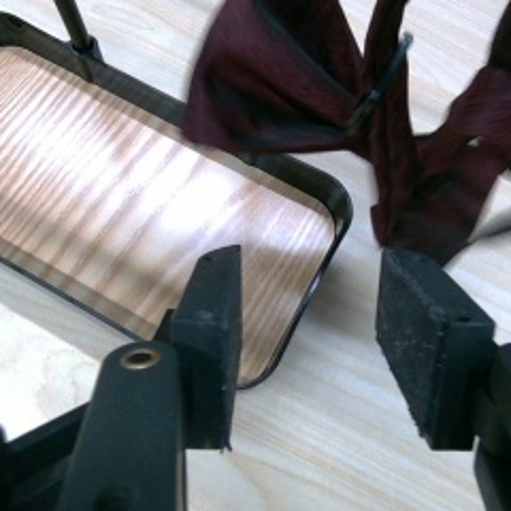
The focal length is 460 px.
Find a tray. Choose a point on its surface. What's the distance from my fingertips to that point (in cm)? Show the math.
Where the fingertips would meet: pixel (308, 282), depth ~ 11.2 cm
Tray: pixel (13, 139), depth ~ 21.3 cm
Ahead = object depth - fingertip depth = 21.3 - 11.2 = 10.1 cm
Right of the fingertips ~ -12.8 cm
Down from the fingertips ~ -6.0 cm
Straight-line distance = sqrt(ahead**2 + right**2 + down**2) = sqrt(10.1**2 + (-12.8)**2 + (-6.0)**2) = 17.4 cm
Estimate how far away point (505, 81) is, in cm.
9.9
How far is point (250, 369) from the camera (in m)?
0.188
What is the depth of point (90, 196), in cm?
20.6
